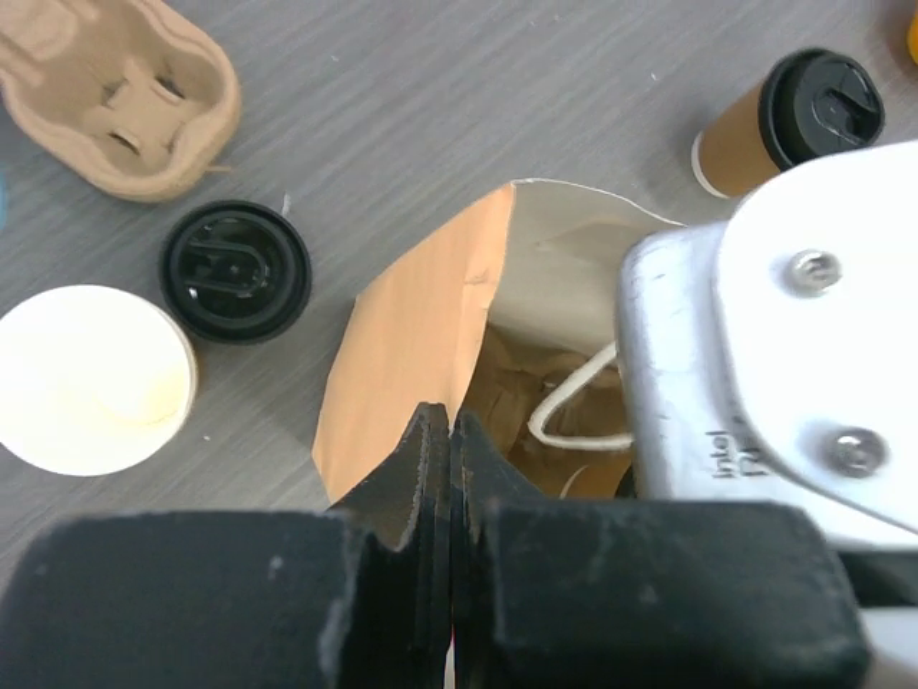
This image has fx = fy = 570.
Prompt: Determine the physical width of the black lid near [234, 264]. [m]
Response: roughly 0.085 m

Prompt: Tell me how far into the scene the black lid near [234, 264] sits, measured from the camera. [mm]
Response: I'd say 335 mm.

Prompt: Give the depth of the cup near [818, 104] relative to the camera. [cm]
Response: 35.8 cm, roughly.

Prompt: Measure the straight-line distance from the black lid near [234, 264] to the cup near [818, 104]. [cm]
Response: Around 38.1 cm.

